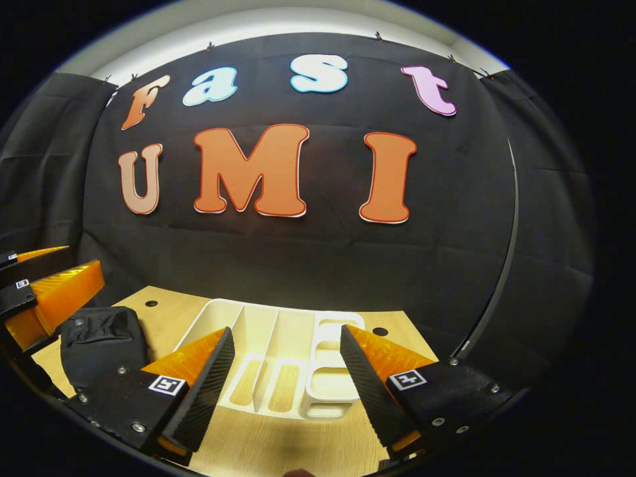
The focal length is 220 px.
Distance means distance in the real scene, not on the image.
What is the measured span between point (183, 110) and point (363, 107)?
576mm

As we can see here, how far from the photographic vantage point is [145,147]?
1.709ft

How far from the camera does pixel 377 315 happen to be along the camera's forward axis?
67.1 cm

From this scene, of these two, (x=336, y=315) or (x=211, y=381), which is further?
(x=336, y=315)

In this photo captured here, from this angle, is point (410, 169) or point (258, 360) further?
point (410, 169)

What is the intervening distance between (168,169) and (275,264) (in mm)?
512

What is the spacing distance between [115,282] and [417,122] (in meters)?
1.485

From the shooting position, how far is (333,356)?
30.2cm

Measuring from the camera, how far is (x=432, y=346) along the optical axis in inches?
28.22

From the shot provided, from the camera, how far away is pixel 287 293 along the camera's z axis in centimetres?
66.1

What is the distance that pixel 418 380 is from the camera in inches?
2.64

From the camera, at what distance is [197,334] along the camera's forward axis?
356 mm

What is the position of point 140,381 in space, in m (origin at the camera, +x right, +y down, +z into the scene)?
(-0.074, 0.073, 0.046)

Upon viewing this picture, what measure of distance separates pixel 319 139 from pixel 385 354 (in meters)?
0.550

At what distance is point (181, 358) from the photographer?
3.28 inches

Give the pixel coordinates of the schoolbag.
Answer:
(102, 344)

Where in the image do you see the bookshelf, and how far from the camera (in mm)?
[279, 351], 434 mm

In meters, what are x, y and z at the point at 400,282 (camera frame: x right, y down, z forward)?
(0.270, 0.155, 0.637)
